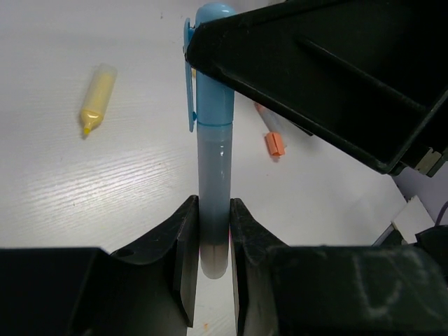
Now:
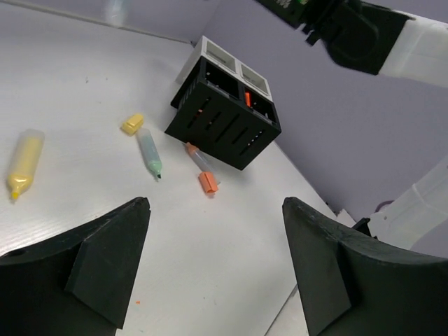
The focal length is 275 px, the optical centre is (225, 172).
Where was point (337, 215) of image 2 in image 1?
[407, 201]
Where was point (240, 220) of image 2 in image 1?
[303, 190]
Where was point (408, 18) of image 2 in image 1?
moved
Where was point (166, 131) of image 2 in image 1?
hidden
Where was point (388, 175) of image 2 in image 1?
out of view
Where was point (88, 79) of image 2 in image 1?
[163, 15]
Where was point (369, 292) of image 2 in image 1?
on the gripper
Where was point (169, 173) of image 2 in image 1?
[235, 129]
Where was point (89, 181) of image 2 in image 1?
[155, 126]
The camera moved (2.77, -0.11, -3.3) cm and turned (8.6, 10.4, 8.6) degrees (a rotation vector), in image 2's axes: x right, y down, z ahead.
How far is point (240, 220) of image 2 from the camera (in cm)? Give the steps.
In image 1: (303, 190)
Lens distortion: small
With the camera's turn undone = (303, 190) rotated by (-8.6, -10.4, -8.6) degrees = (257, 223)
Disparity in x = 257 - 240 = 17 px
Pixels from centre = 257 - 225 = 32 px
Depth = (focal length × move right - pixels from centre × move ahead) / disparity = (275 × 2.77 - 32 × (-3.3)) / 17 = (761.75 - (-105.6)) / 17 = 867.35 / 17 = 51.0 cm
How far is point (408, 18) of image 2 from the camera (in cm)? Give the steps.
In image 1: it moved, so can't triangulate
Depth ≈ 25.5 cm
